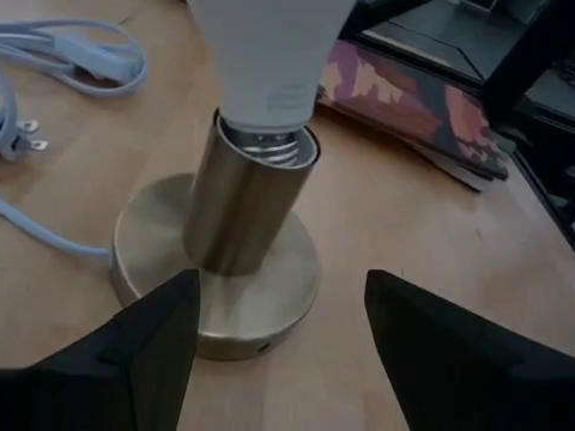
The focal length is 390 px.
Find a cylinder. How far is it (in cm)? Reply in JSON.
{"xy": [255, 169], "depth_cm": 12.8}
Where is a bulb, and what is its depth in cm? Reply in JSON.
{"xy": [271, 36], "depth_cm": 10.4}
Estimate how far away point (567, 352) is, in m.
0.225
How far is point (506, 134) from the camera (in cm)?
43.7
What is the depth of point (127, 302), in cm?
15.7
